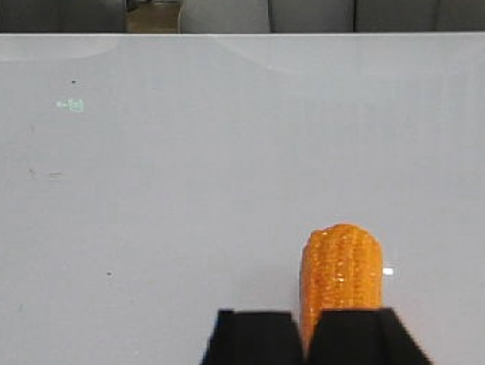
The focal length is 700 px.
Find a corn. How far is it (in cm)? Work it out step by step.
Pixel: (342, 264)
Opposite edges: (299, 287), (382, 287)
Apparent size = 382 - 299 = 83 px
True size ≈ 4.3 cm
Depth = focal length × true size / apparent size = 700 × 4.3 / 83 = 36.3 cm
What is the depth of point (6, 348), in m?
0.38
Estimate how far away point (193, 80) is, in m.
0.75
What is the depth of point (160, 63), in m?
0.80
